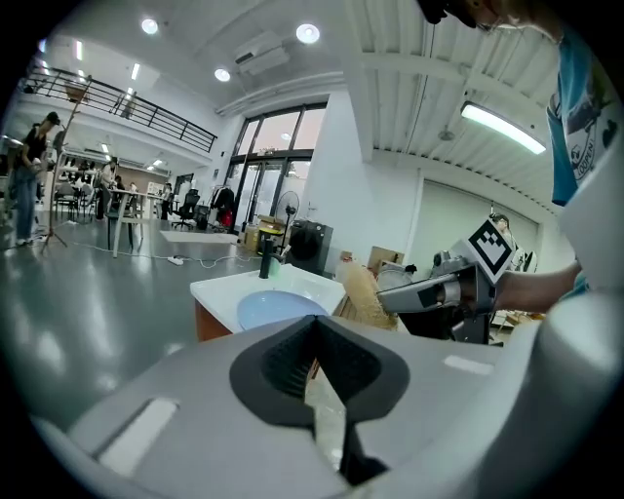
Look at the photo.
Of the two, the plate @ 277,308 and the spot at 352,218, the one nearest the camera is the plate @ 277,308.
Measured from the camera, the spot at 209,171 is 4.19 meters away.
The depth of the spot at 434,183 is 2.23 meters.
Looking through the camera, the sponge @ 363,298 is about 0.17 meters away.
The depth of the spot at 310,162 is 3.35 meters.
